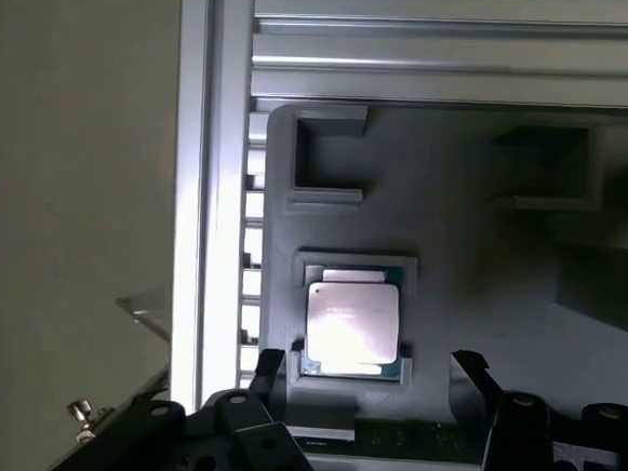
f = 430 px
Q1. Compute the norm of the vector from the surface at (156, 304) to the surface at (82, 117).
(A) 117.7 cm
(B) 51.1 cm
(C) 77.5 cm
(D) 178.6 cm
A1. B

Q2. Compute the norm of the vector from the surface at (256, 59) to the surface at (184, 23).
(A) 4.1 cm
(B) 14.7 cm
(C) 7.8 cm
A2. A

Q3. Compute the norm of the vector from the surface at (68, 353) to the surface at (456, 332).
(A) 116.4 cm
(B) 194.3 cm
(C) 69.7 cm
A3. A

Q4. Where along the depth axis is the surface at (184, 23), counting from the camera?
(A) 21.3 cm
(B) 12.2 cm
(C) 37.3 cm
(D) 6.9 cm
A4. A

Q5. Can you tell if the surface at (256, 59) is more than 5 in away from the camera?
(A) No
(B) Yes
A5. B

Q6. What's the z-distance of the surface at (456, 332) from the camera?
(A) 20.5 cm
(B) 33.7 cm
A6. A

